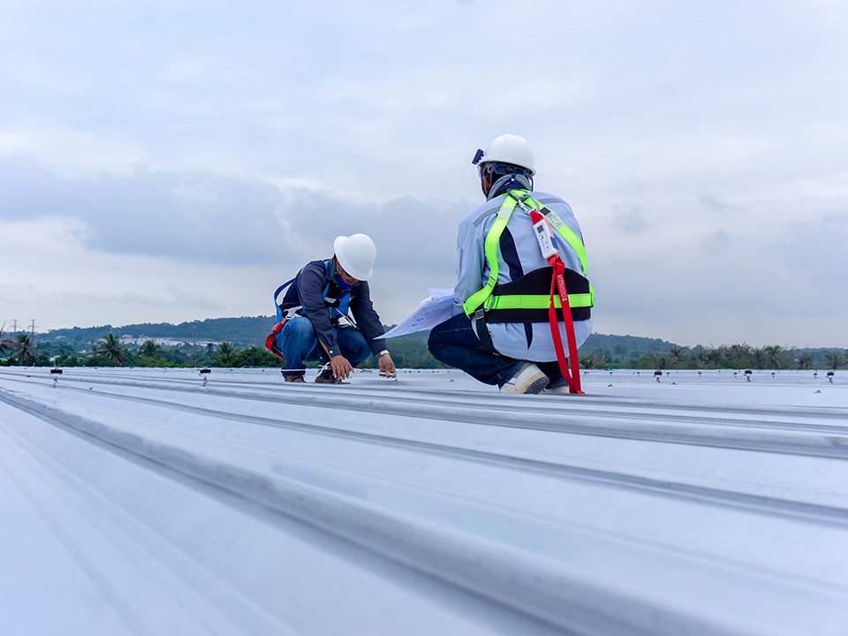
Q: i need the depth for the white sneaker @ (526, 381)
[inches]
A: 177.8
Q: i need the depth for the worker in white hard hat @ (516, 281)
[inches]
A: 177.3
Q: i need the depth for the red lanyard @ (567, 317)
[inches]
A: 174.2
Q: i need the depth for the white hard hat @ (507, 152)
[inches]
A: 192.5
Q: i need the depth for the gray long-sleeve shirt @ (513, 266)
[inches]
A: 178.4
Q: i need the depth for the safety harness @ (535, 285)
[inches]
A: 177.3
